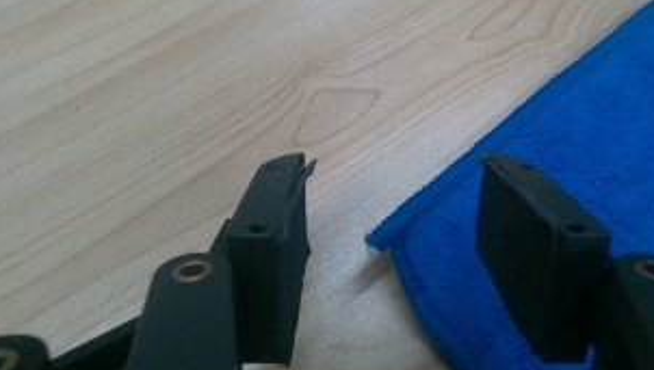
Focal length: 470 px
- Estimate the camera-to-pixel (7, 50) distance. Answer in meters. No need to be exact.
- 0.15 m
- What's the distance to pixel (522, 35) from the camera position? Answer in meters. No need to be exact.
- 0.15 m
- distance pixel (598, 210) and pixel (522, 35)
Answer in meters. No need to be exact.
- 0.07 m
